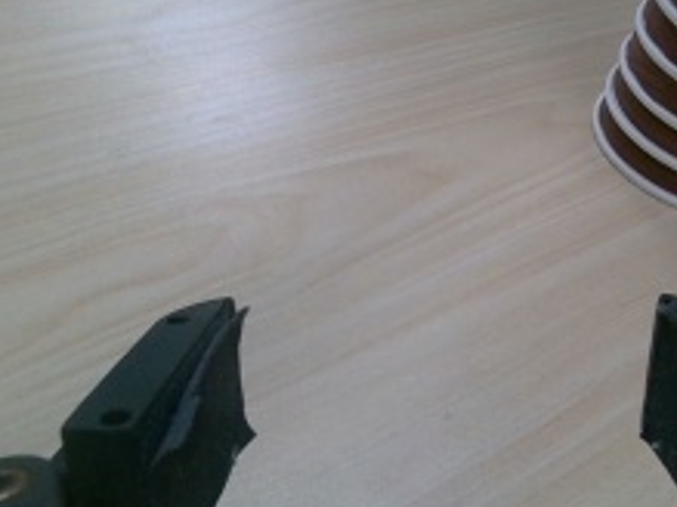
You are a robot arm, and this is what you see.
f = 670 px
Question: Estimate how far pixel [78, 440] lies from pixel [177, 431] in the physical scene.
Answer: 1 centimeter

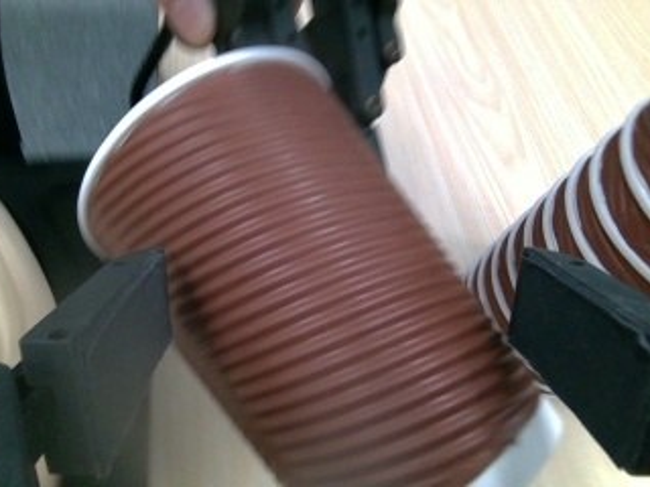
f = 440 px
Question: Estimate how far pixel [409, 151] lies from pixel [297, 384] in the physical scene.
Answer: 24 centimeters

